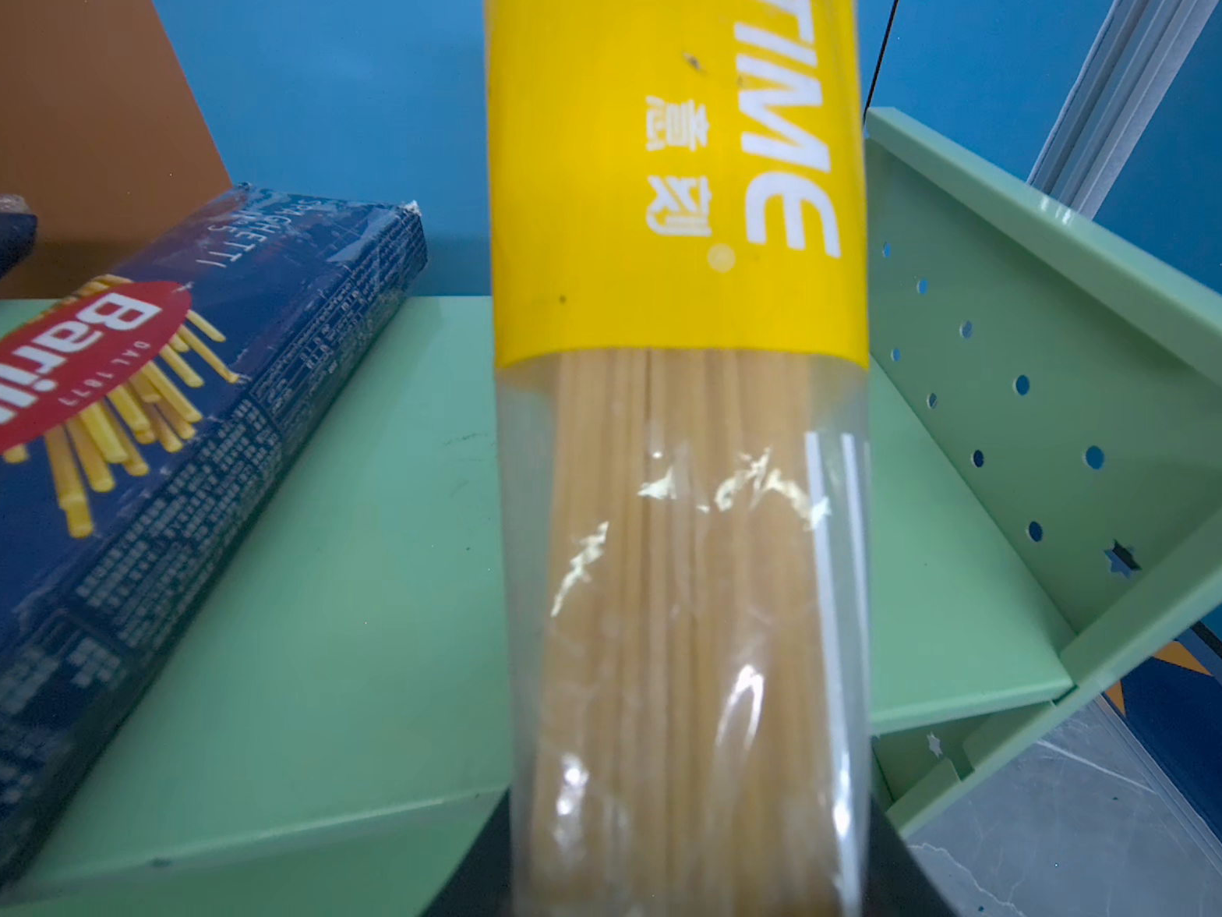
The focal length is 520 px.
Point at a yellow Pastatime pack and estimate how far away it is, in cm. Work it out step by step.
Location: (677, 115)
Edge pixels: (491, 174), (863, 172)
Size in pixels = √((863 - 491)² + (174 - 172)²) = 372 px
True size ≈ 5.6 cm
Depth = focal length × true size / size in pixels = 520 × 5.6 / 372 = 7.8 cm
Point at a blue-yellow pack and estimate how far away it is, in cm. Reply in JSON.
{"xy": [142, 408], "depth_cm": 12.5}
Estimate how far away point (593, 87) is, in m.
0.072
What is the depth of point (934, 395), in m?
0.206
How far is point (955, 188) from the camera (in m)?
0.167
